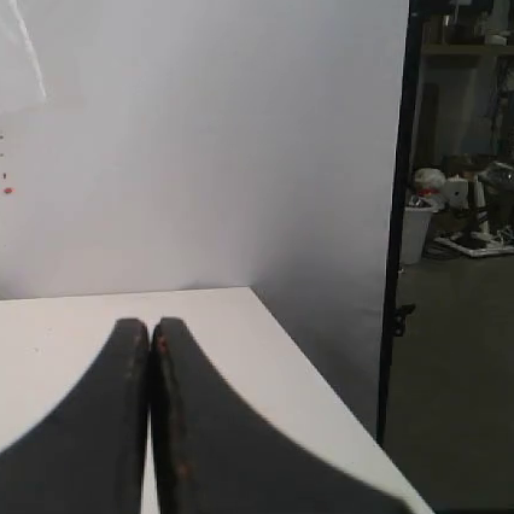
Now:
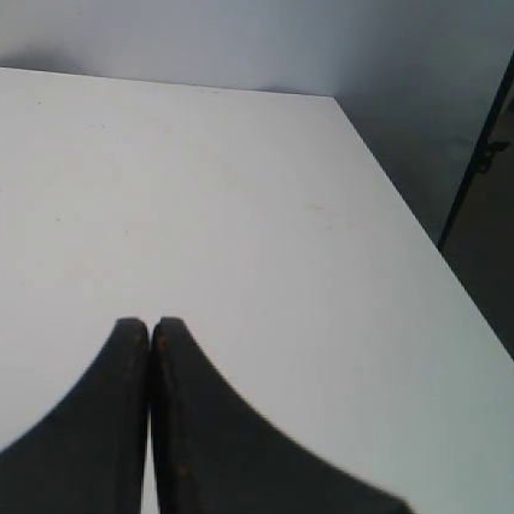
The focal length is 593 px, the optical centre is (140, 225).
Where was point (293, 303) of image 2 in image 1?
out of view
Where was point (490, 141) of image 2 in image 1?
[398, 306]
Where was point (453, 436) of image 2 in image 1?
out of view
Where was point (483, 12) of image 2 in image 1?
[355, 202]
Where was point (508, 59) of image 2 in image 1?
[388, 237]
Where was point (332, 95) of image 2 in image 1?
[247, 286]
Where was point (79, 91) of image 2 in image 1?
[10, 316]
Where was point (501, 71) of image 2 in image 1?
[385, 247]
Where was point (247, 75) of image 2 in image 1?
[167, 278]
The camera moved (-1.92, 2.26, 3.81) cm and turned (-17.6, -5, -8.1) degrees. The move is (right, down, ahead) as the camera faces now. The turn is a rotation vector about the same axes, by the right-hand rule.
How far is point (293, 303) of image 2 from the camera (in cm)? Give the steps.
In image 1: out of view, so can't triangulate
Estimated depth ~ 40.2 cm
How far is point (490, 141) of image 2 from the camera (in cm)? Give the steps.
In image 1: (398, 306)
Lens distortion: small
Corrected for the turn = (398, 306) rotated by (17.6, 5, 8.1) degrees = (459, 163)
Parallax in x = 459 - 490 = -31 px
Pixels from centre = 459 - 140 = 319 px
Depth = (focal length * move right - pixels from centre * move ahead) / parallax = (593 * (-1.92) - 319 * 3.81) / (-31) = (-1138.56 - 1215.39) / (-31) = -2353.95 / (-31) = 75.9 cm
